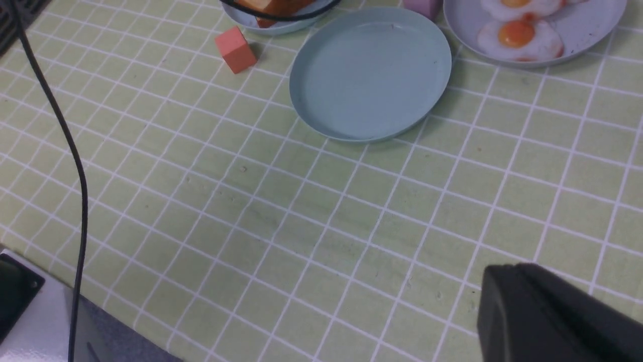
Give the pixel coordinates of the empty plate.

(371,76)

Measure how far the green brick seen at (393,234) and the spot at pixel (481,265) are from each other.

no green brick in view

